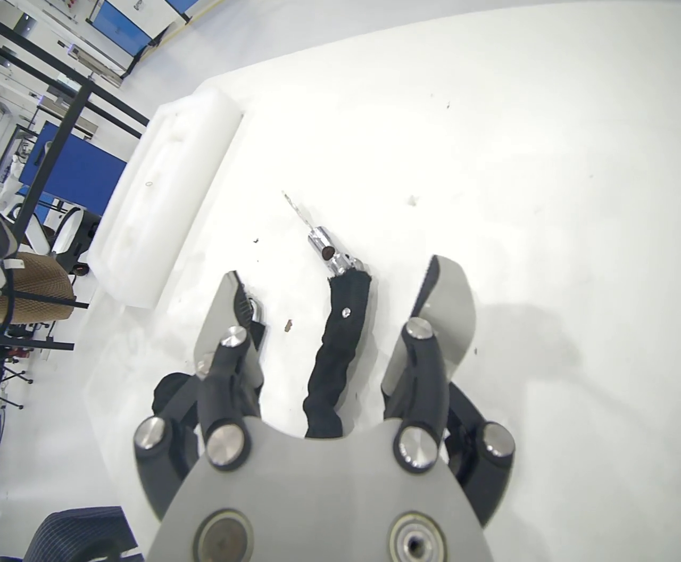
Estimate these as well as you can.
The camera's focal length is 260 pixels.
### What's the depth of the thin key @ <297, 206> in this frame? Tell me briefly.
I'd estimate 0.24 m.

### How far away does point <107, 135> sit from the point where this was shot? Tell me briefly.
Depth: 3.12 m.

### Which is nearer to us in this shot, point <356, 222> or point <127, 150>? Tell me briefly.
Should be point <356, 222>.

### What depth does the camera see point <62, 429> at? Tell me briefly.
Around 1.94 m.

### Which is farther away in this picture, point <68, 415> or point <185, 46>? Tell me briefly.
Point <185, 46> is more distant.

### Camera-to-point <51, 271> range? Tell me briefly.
1.11 m from the camera.

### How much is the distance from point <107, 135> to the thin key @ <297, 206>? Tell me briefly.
They're about 4.31 m apart.

